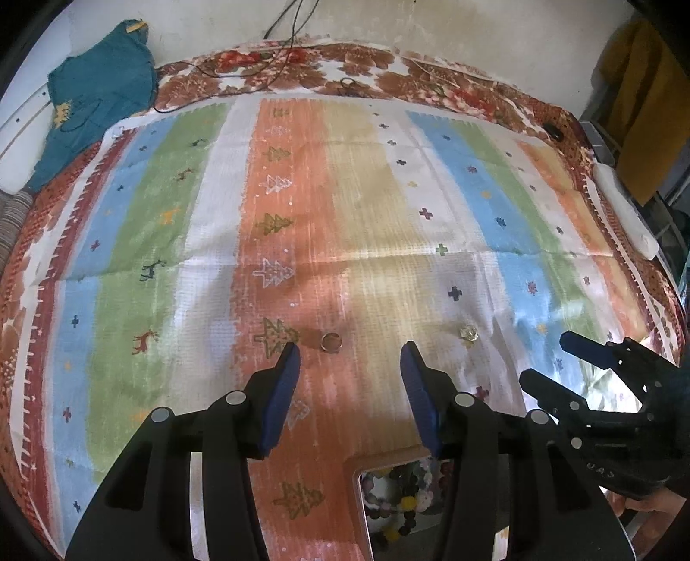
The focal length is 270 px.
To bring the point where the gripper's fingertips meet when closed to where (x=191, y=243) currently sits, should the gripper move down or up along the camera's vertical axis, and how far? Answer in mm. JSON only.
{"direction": "up", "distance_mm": 82}

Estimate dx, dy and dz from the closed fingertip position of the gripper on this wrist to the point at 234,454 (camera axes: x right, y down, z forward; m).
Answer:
(-0.030, 0.009, -0.077)

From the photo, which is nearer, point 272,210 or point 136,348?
point 136,348

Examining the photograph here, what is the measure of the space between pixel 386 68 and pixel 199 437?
2.739ft

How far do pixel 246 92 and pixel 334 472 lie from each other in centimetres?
68.9

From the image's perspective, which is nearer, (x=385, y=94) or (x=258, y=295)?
(x=258, y=295)

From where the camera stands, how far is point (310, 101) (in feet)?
1.469

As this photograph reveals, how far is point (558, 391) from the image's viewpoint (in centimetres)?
11.3

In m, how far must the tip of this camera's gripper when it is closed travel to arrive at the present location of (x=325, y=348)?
0.110

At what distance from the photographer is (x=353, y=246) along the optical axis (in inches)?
11.50

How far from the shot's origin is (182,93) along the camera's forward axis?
0.428 m

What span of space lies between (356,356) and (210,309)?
0.483 feet

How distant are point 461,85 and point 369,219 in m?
0.676

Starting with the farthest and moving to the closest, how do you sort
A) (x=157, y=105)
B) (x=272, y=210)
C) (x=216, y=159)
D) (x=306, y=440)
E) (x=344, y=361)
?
(x=157, y=105)
(x=216, y=159)
(x=272, y=210)
(x=344, y=361)
(x=306, y=440)

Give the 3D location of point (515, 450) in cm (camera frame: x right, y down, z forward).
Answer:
(5.3, 5.3, 6.1)

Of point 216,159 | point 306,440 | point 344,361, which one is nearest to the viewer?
point 306,440

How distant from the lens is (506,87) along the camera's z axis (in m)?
0.646

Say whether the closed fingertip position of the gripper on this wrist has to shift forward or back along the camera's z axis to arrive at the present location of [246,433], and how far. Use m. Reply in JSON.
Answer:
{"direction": "back", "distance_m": 0.065}

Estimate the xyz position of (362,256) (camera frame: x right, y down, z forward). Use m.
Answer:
(0.014, -0.030, 0.287)

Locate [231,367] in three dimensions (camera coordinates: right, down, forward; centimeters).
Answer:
(-10.4, 7.3, 21.0)

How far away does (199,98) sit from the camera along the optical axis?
0.426 metres

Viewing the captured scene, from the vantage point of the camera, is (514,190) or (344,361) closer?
(344,361)

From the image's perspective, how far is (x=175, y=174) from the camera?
307mm

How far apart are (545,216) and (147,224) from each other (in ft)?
2.178

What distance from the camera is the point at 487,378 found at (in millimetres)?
240

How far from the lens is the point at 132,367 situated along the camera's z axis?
18.6cm

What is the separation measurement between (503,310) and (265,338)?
269mm
